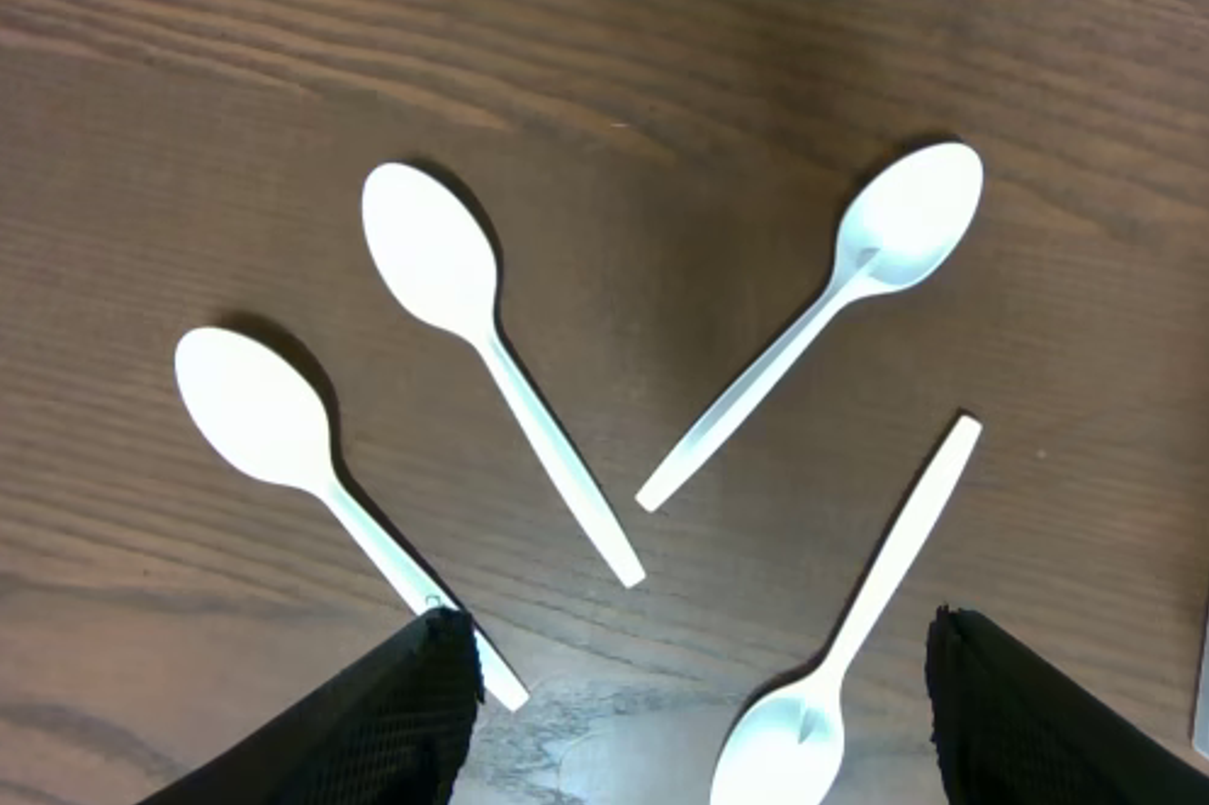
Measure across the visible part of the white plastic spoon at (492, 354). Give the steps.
Physical span ~ 16.9 cm
Opposite edges: (379, 165), (631, 585)
Span in the image = sqrt((631 - 379)**2 + (585 - 165)**2) = 490 px
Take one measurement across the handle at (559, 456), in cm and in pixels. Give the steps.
Physical span ~ 10.0 cm
Opposite edges: (488, 339), (635, 583)
Span in the image = sqrt((635 - 488)**2 + (583 - 339)**2) = 285 px
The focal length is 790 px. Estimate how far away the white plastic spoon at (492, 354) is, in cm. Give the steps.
Depth = focal length * physical span / span in the image = 790 * 16.9 / 490 = 27.2 cm
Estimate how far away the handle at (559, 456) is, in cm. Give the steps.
Depth = focal length * physical span / span in the image = 790 * 10.0 / 285 = 27.7 cm
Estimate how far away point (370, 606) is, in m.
0.272
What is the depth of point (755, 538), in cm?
27.6
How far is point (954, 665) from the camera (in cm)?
8.6
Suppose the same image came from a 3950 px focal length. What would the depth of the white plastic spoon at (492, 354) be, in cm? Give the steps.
Depth = focal length * physical span / span in the image = 3950 * 16.9 / 490 = 136.2 cm
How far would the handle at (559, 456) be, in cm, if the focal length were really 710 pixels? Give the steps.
Depth = focal length * physical span / span in the image = 710 * 10.0 / 285 = 24.9 cm
